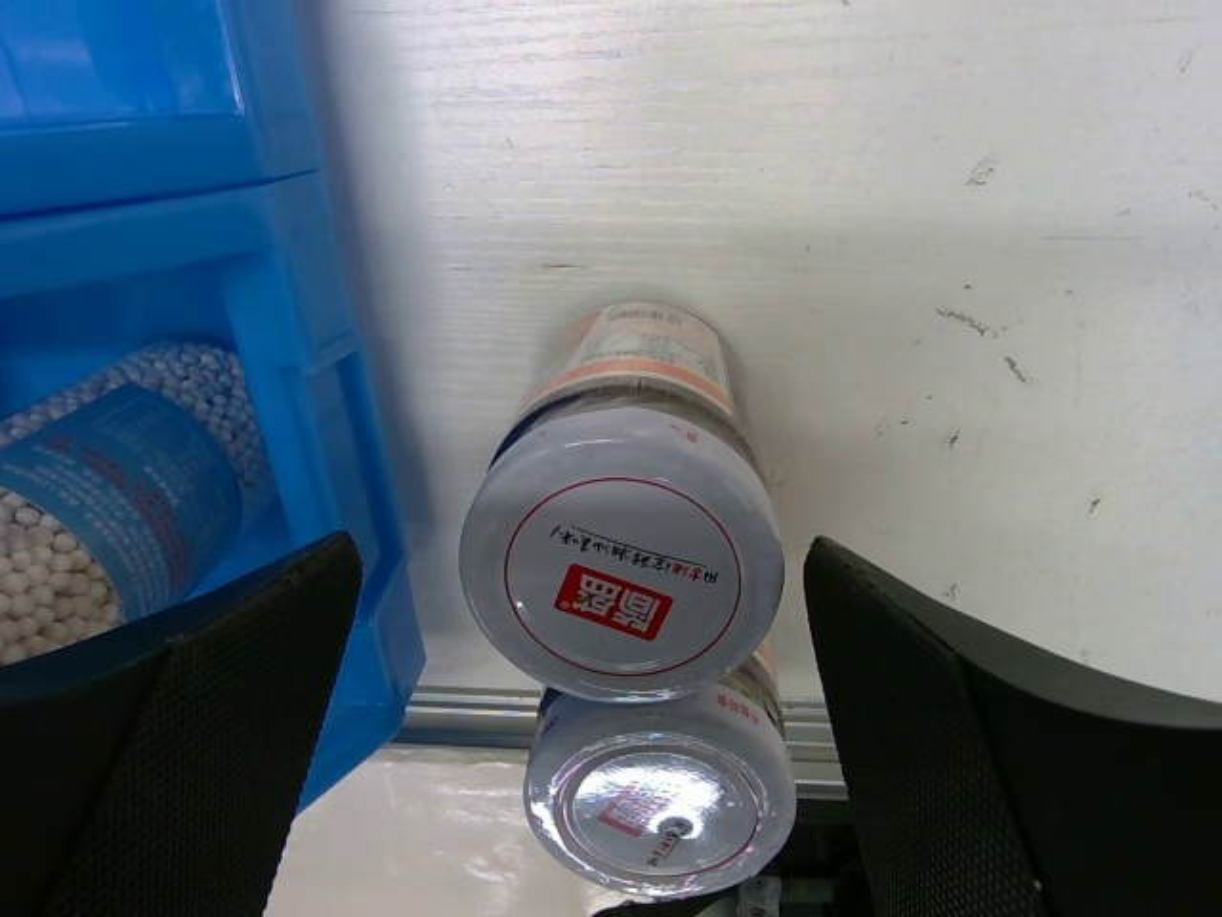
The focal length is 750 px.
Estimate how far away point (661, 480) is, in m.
0.130
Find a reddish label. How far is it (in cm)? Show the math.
Position in the image: (596, 597)
Edges: (561, 584), (664, 620)
Size in the image = √((664 - 561)² + (620 - 584)²) = 109 px
Actual size ≈ 2.1 cm
Depth = focal length × actual size / size in the image = 750 × 2.1 / 109 = 14.4 cm
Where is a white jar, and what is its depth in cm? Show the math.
Position in the image: (621, 562)
Edges: (460, 559), (756, 466)
Size in the image = √((756 - 460)² + (559 - 466)²) = 310 px
Actual size ≈ 5.8 cm
Depth = focal length × actual size / size in the image = 750 × 5.8 / 310 = 14.0 cm
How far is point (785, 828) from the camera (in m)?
0.166
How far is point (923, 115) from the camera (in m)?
0.186
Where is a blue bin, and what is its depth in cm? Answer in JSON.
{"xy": [235, 268], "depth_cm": 15.6}
